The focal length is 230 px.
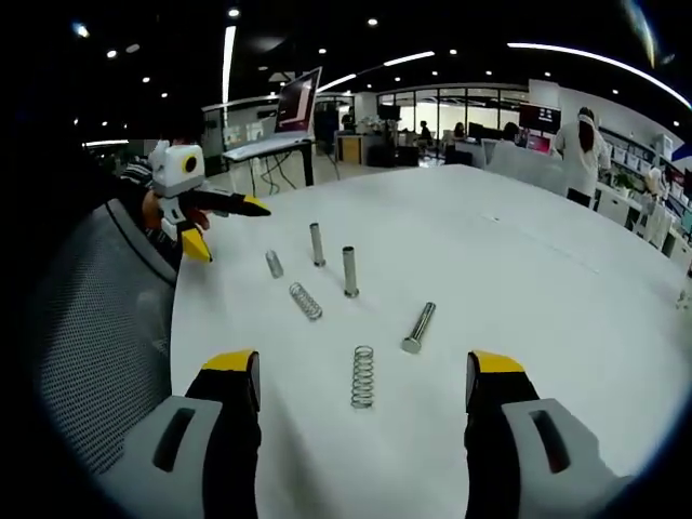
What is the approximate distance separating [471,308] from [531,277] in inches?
5.08

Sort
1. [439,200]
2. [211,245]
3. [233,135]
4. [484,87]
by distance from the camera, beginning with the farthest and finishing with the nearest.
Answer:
1. [233,135]
2. [484,87]
3. [439,200]
4. [211,245]

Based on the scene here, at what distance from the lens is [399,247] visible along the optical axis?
33.9cm

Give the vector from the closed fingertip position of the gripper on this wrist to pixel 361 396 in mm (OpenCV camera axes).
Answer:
(2, 42, 24)

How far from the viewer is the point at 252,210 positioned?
309 millimetres

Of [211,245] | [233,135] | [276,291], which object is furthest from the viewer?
[233,135]

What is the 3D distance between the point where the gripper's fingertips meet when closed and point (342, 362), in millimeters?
60

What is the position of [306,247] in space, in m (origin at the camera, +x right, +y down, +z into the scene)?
(-0.075, -0.016, 0.354)

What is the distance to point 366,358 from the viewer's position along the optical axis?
0.18 m

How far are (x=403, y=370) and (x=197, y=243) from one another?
0.24m

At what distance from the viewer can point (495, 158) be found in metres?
0.98

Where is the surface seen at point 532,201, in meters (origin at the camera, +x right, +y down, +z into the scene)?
(0.572, -0.179, 0.558)

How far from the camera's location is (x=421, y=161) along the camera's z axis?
445.6 centimetres

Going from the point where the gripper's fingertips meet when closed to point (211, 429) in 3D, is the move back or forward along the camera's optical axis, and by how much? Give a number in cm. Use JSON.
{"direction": "back", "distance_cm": 8.7}

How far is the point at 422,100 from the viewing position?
4.70 meters

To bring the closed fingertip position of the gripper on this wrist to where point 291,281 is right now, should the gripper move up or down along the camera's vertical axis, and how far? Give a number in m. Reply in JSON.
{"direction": "up", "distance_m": 0.031}

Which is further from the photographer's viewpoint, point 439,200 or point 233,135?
point 233,135

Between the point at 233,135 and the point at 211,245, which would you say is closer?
the point at 211,245

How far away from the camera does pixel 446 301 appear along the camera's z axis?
0.762 feet

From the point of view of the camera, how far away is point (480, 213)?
0.45 m

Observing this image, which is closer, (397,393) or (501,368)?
(501,368)

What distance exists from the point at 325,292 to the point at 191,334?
6.59 inches

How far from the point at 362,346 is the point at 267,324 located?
10.0 cm

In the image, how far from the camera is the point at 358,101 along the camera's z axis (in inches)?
197.46

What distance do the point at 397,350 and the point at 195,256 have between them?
0.760 feet

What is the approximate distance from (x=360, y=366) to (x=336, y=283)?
0.12m

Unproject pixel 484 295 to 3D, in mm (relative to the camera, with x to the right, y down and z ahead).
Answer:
(152, 45, 233)
